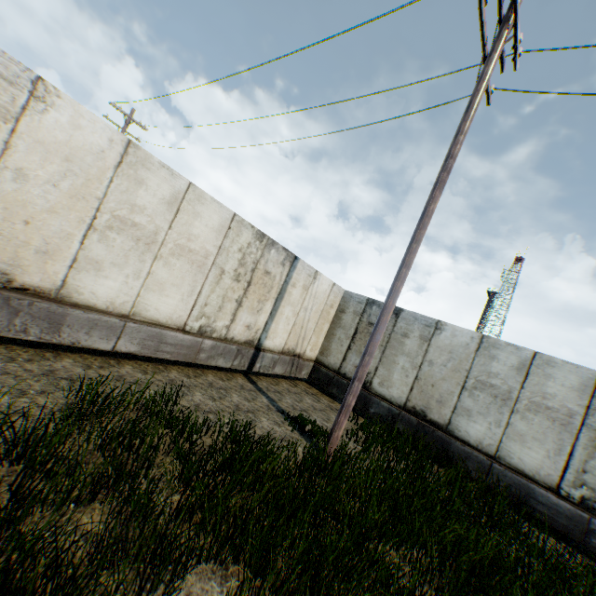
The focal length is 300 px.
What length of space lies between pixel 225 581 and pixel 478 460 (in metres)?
7.58

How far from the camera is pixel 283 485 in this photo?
3.40 meters

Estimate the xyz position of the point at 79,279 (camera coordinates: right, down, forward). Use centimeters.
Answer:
(-368, -31, 503)

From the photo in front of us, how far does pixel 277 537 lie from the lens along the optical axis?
293 centimetres

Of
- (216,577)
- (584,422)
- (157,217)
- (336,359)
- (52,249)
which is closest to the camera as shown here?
(216,577)

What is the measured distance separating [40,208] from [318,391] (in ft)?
29.6

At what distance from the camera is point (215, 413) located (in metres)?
5.42

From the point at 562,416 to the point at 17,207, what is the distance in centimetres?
1136

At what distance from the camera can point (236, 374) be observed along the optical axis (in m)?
8.32

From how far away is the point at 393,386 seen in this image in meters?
9.36

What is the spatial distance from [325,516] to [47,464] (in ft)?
9.66

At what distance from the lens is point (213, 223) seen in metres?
6.54

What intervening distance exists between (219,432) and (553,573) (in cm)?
509

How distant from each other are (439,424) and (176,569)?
7.97 meters

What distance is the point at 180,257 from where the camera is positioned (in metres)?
6.21

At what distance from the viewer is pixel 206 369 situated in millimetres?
7676

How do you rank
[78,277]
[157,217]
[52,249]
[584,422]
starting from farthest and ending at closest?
[584,422], [157,217], [78,277], [52,249]

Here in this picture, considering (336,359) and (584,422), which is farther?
(336,359)

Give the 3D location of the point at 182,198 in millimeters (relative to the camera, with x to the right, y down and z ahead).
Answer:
(-2292, -1960, 5891)

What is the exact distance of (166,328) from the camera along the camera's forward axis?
21.1ft

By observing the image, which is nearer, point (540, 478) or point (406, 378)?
point (540, 478)

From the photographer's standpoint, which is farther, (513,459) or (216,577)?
(513,459)

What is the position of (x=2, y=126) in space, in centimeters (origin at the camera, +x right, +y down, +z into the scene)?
(-389, -226, 392)
